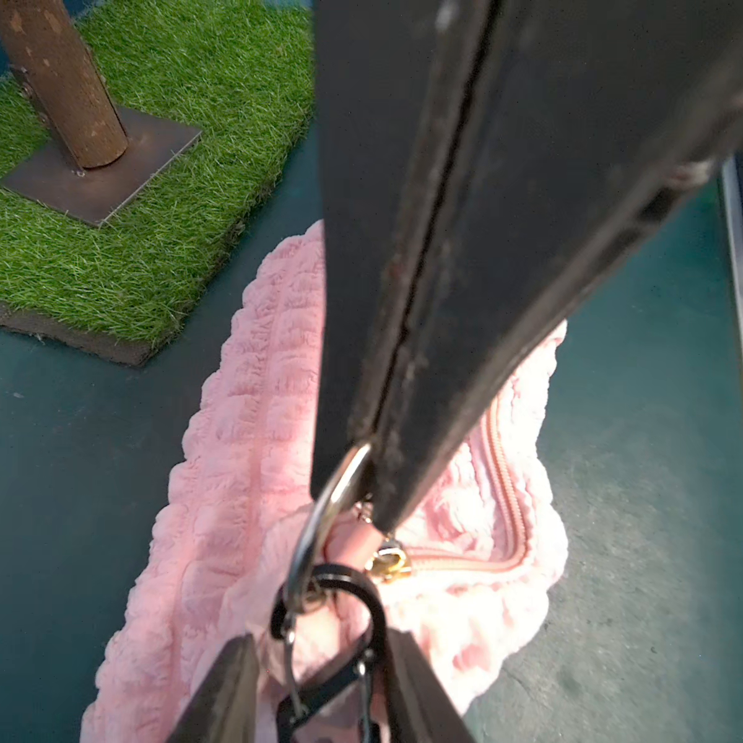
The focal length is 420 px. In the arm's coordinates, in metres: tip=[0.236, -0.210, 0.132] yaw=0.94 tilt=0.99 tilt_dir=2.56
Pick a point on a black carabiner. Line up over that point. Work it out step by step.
Black carabiner: at (339, 674)
Spot straight below the gripper: (323, 629)
Gap right in the picture ≈ 0.005 m
Gap up in the picture ≈ -0.007 m
Picture right, in the arm's axes = (cos(yaw), sin(yaw)) = (cos(0.94), sin(0.94)) = (0.590, 0.808)
Picture up, in the arm's axes = (-sin(yaw), cos(yaw)) = (-0.808, 0.590)
Move = gap right × picture right + gap up × picture up = 0.005 × (0.590, 0.808) + (-0.007) × (-0.808, 0.590) = (0.009, 0.000) m
New position = tip + move = (0.236, -0.210) + (0.009, 0.000) = (0.245, -0.210) m
Length of the move = √(0.009² + 0.000²) = 0.009 m
Lined up to begin with (within 0.02 m)? 0.009 < 0.02, so yes
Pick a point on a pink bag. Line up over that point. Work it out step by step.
Pink bag: at (484, 543)
Spot straight below the gripper: (323, 629)
Gap right in the picture ≈ 0.045 m
Gap up in the picture ≈ 0.021 m
Picture right, in the arm's axes = (cos(yaw), sin(yaw)) = (cos(0.94), sin(0.94)) = (0.590, 0.808)
Picture up, in the arm's axes = (-sin(yaw), cos(yaw)) = (-0.808, 0.590)
Move = gap right × picture right + gap up × picture up = 0.045 × (0.590, 0.808) + 0.021 × (-0.808, 0.590) = (0.010, 0.049) m
New position = tip + move = (0.236, -0.210) + (0.010, 0.049) = (0.246, -0.161) m
Length of the move = √(0.010² + 0.049²) = 0.050 m
Lined up to begin with (within 0.02 m)? 0.050 ≥ 0.02, so no
